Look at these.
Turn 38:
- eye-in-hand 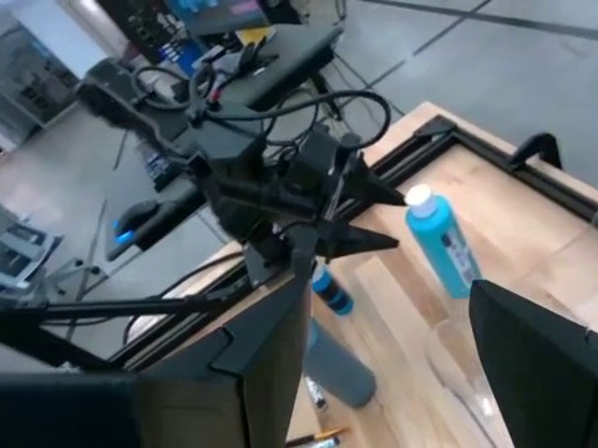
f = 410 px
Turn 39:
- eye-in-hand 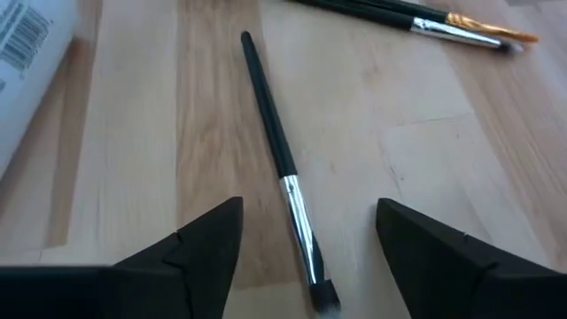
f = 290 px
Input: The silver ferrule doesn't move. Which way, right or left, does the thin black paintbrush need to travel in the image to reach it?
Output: right
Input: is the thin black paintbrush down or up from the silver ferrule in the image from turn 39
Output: down
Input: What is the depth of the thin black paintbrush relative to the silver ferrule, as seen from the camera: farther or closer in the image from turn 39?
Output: closer
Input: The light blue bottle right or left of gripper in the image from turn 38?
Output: right
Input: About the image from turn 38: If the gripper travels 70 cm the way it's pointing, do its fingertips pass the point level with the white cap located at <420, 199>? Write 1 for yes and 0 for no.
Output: 1
